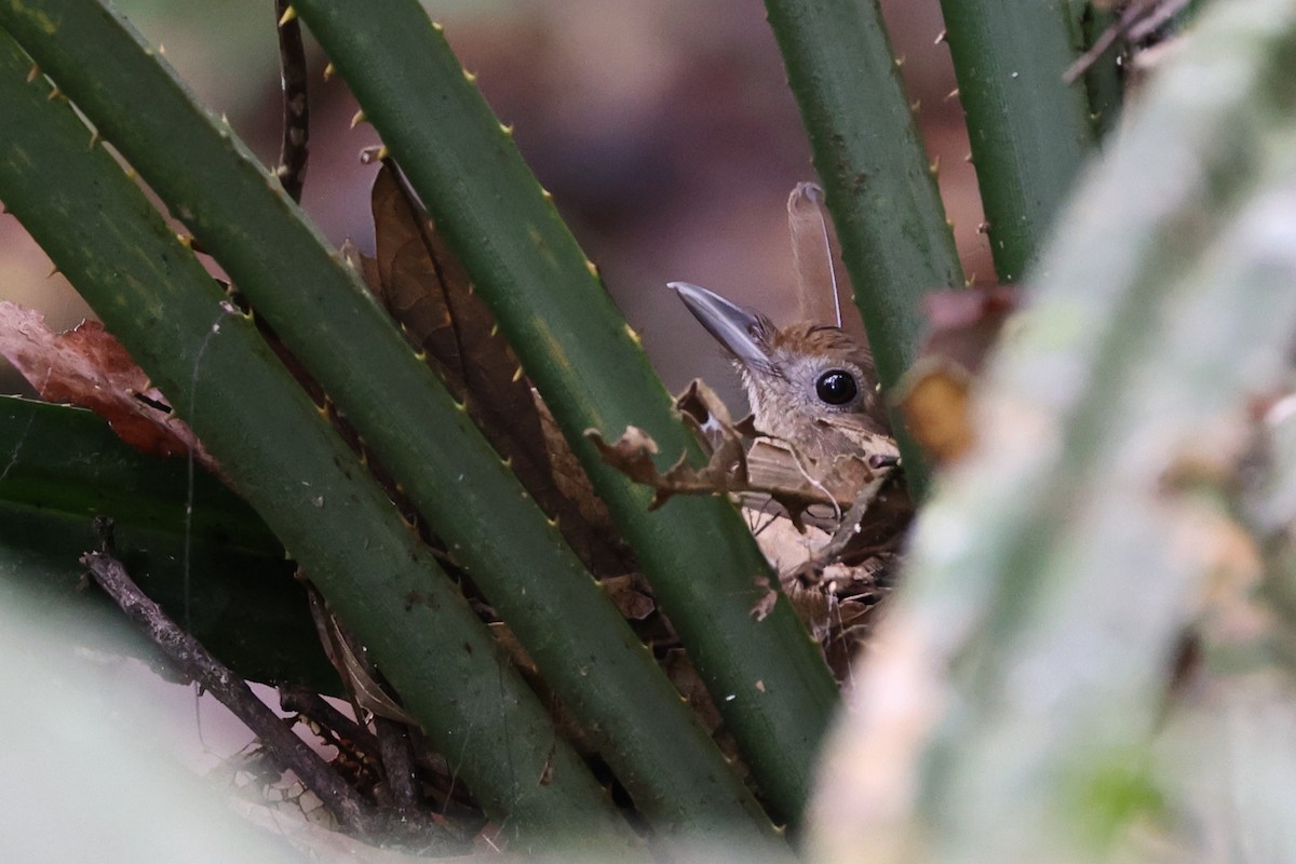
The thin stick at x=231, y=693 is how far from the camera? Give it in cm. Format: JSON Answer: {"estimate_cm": 32}
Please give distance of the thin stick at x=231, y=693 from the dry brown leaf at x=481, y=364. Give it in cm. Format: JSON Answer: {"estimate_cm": 7}
